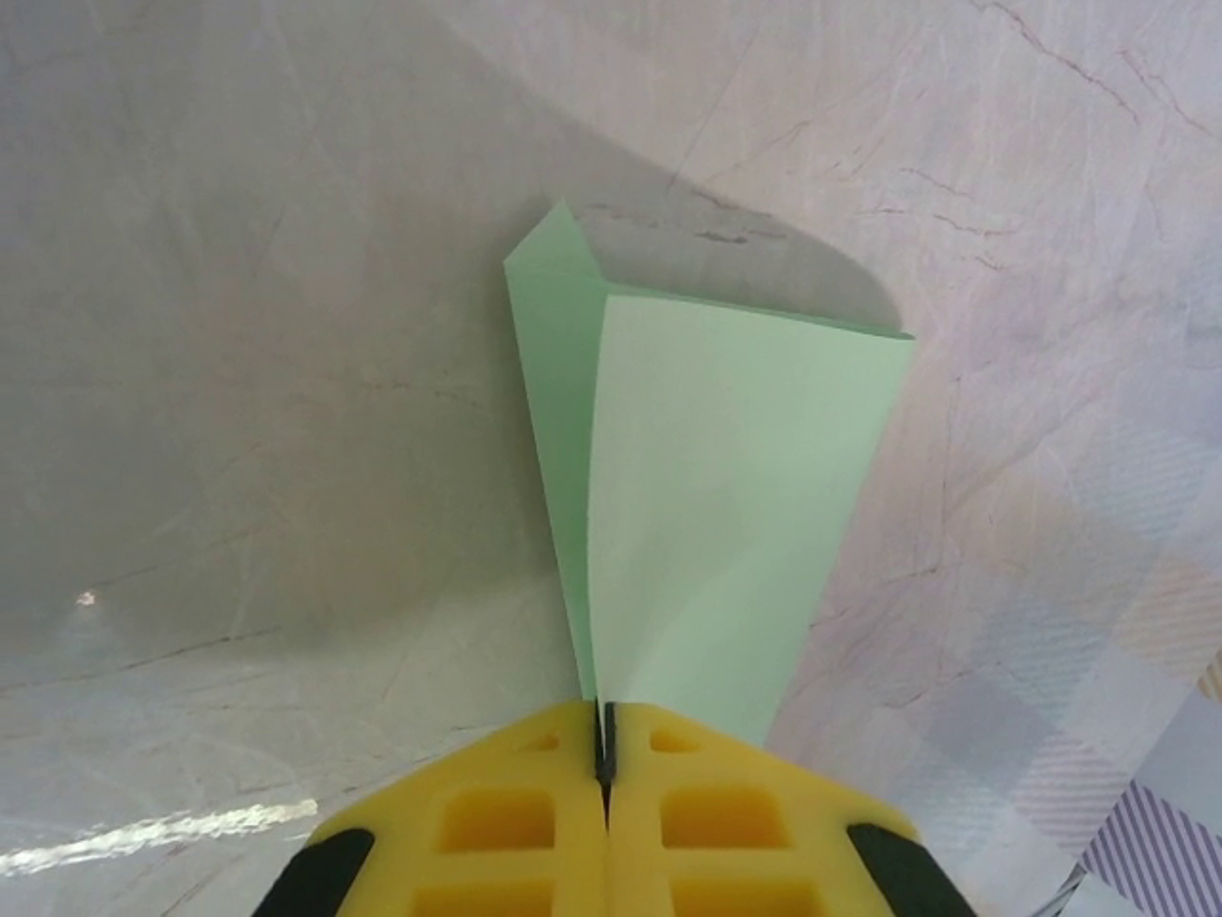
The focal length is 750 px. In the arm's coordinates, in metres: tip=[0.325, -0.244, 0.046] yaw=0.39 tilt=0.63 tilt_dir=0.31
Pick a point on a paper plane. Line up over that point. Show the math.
Paper plane: at (716, 516)
Spot straight below the gripper: (494, 622)
Offset right in the image ~ 0.040 m
Offset up in the image ~ 0.006 m
Image right, in the arm's axes = (cos(yaw), sin(yaw)) = (cos(0.39), sin(0.39)) = (0.925, 0.380)
Image up, in the arm's axes = (-sin(yaw), cos(yaw)) = (-0.380, 0.925)
Move = offset right * image right + offset up * image up = 0.040 * (0.925, 0.380) + 0.006 * (-0.380, 0.925) = (0.035, 0.021) m
Goal = tip + move = (0.325, -0.244) + (0.035, 0.021) = (0.360, -0.223) m
Distance to move = sqrt(0.035**2 + 0.021**2) = 0.041 m
Lined up before moving (within 0.02 m)? 0.041 >= 0.02, so no
